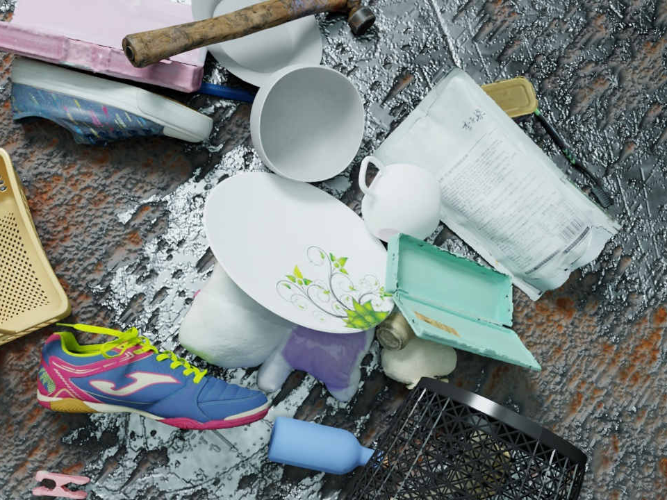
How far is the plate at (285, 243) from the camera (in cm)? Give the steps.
Edge pixels: (211, 190), (391, 310)
Real size parallel to the image plane ≈ 23.5 cm
Apparent size = √((391 − 211)² + (310 − 190)²) = 216 px
Focal length ≈ 640 px
Distance = focal length × real size ÷ apparent size = 640 × 23.5 ÷ 216 = 69.6 cm
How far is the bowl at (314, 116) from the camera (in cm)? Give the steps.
Edge pixels: (307, 66), (307, 182)
Real size parallel to the image plane ≈ 13.5 cm
Apparent size = 182 − 66 = 116 px
Distance = focal length × real size ÷ apparent size = 640 × 13.5 ÷ 116 = 74.5 cm
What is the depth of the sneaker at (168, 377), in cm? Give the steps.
Edge pixels: (38, 371), (270, 403)
Real size parallel to the image plane ≈ 24.1 cm
Apparent size = √((270 − 38)² + (403 − 371)²) = 234 px
Distance = focal length × real size ÷ apparent size = 640 × 24.1 ÷ 234 = 65.9 cm
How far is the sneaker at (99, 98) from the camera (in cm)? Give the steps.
Edge pixels: (11, 88), (207, 138)
Real size parallel to the image plane ≈ 23.1 cm
Apparent size = √((207 − 11)² + (138 − 88)²) = 202 px
Distance = focal length × real size ÷ apparent size = 640 × 23.1 ÷ 202 = 73.2 cm
